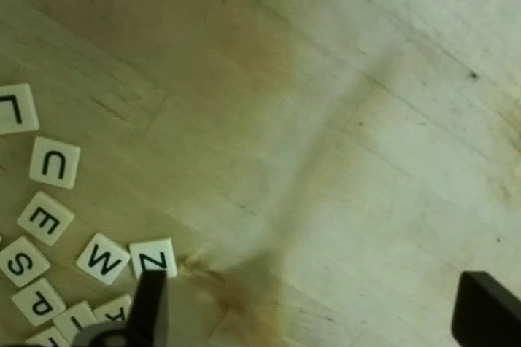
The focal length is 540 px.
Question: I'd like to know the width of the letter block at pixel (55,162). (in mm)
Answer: 19 mm

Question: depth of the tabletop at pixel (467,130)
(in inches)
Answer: 9 in

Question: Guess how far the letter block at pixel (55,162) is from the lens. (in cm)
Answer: 22 cm

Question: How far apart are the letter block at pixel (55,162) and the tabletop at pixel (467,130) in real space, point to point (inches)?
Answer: 7 in

